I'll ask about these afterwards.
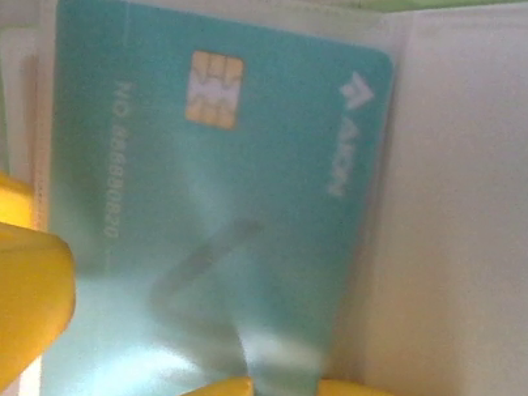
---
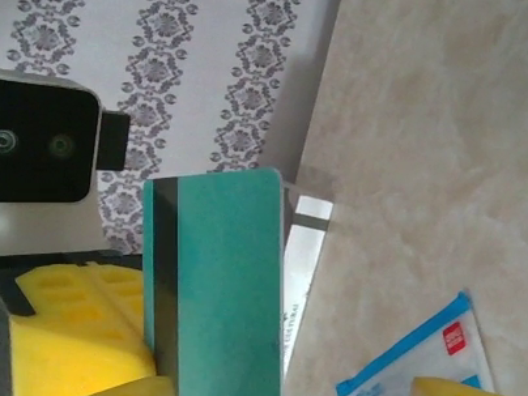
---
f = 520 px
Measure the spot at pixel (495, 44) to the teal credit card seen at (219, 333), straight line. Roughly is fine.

34 centimetres

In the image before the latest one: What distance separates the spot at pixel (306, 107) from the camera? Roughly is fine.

8 centimetres

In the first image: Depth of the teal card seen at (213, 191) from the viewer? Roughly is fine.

9 centimetres

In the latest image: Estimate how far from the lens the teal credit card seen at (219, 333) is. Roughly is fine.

9 centimetres

